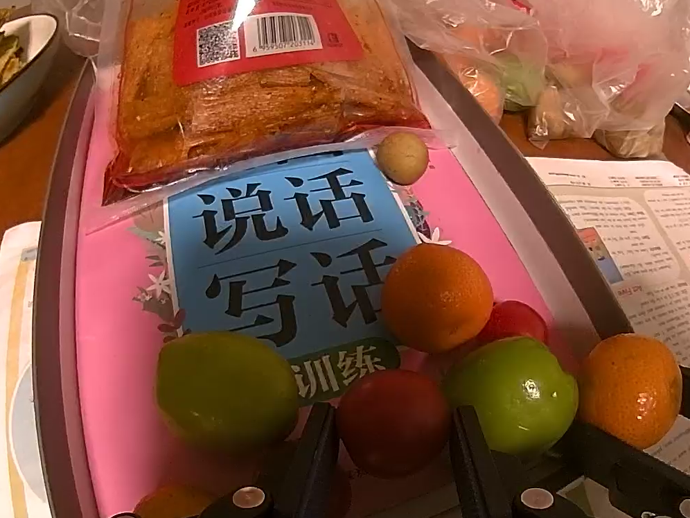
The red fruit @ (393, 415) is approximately 3.0 cm in width.
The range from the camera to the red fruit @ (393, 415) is 10.7 cm.
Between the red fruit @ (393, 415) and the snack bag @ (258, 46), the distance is 16.8 cm.
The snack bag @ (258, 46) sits 16.2 cm from the camera.
